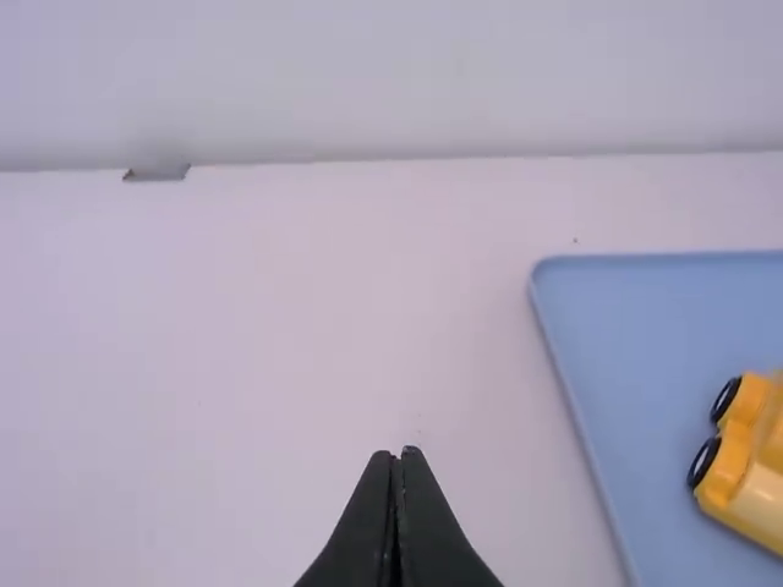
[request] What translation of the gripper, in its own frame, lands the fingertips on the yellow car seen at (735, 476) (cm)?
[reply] right by 15.4 cm, down by 9.3 cm, forward by 8.9 cm
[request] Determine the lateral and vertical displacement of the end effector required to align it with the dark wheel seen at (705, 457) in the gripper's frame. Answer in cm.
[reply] right by 15.2 cm, down by 9.9 cm
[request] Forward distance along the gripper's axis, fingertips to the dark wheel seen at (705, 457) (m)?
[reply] 0.106 m
